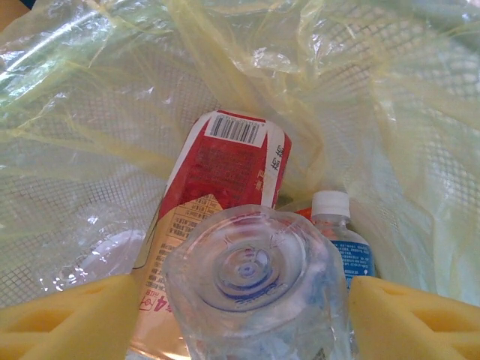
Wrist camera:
- Should a gripper that must stay clear of the barcode bottle @ (226, 172) avoid moving left from the white-cap bottle @ (338, 226), as seen by the camera?
- Yes.
- Would pulling the white-cap bottle @ (338, 226) toward the barcode bottle @ (226, 172) mean dragging it to the left in the image?
- Yes.
- If a photographer sorted just the white-cap bottle @ (338, 226) and the barcode bottle @ (226, 172) into near and far layers, would the white-cap bottle @ (338, 226) go in the foreground or the background?
- The background.
- Sorting detections by x descending, would the yellow-green bag @ (112, 112) come after or before an object sitting exactly at the image centre?
- After.
